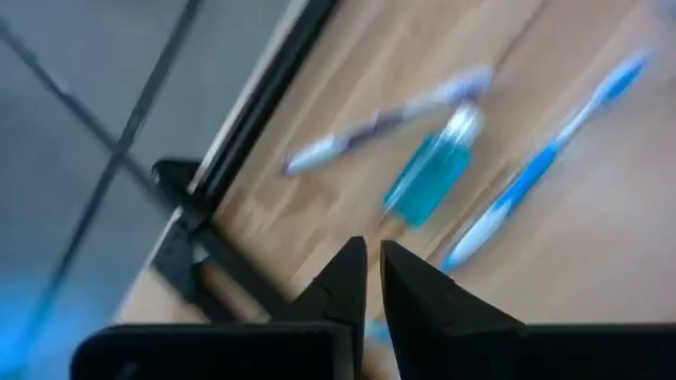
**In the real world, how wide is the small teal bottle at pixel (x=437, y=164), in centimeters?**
3.5cm.

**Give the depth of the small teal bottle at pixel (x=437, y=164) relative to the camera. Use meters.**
0.243m.

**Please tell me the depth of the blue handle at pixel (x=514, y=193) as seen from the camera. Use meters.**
0.233m.

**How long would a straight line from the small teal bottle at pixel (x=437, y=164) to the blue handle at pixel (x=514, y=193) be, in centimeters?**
5.5cm.

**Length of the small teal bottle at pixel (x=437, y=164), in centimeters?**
9.7cm.

